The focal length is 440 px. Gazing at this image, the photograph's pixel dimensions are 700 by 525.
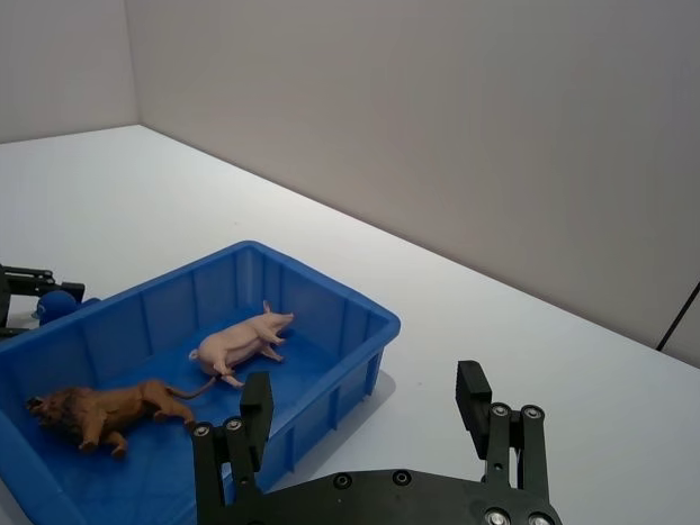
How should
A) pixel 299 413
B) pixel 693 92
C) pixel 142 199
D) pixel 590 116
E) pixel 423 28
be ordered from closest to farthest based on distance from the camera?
pixel 299 413, pixel 693 92, pixel 590 116, pixel 423 28, pixel 142 199

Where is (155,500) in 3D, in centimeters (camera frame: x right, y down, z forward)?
(-12.1, 14.8, 27.2)

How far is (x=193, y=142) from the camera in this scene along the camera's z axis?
808 millimetres

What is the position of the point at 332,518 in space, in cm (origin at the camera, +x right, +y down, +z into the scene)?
(-0.4, 6.0, 10.3)

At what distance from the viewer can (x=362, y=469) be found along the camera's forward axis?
0.31m

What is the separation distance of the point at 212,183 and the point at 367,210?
0.814ft

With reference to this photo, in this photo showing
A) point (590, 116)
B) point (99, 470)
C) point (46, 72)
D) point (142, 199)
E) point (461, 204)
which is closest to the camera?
point (99, 470)

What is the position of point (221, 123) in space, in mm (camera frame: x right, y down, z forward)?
(-217, -235, 746)

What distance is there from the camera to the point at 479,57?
47.1 centimetres

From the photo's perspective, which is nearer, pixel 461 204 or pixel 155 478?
pixel 155 478

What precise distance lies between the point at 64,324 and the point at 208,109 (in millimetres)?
546

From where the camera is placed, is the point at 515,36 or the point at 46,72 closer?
the point at 515,36

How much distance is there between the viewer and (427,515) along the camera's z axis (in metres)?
0.10

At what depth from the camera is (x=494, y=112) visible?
0.48m

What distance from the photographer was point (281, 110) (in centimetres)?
65.6

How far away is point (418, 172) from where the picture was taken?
564 mm

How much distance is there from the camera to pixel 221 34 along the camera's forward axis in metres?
0.67

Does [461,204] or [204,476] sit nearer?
[204,476]

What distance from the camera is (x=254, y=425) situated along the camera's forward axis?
15.0 cm

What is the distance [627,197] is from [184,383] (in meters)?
0.45

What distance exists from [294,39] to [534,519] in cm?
62.4

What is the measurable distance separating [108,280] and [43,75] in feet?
1.60

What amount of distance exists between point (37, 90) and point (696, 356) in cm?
98.6
